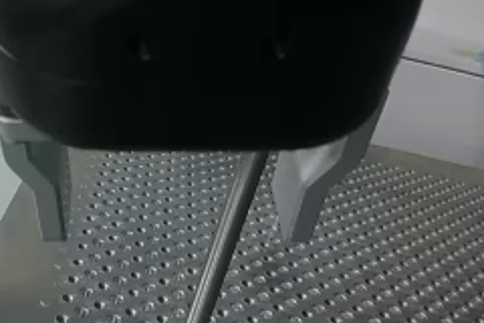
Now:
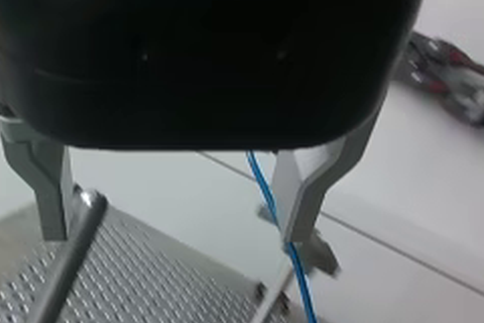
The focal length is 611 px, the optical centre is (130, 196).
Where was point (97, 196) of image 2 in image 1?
hidden
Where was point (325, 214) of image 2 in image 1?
hidden
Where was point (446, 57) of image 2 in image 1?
out of view
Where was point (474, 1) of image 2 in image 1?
out of view
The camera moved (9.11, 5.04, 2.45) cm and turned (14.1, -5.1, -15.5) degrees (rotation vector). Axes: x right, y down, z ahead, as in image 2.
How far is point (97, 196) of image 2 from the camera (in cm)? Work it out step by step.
Same point in image 1: hidden, so can't triangulate
Estimated depth: about 23.0 cm
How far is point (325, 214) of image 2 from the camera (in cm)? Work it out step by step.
Same point in image 1: hidden, so can't triangulate
Estimated depth: about 111.2 cm
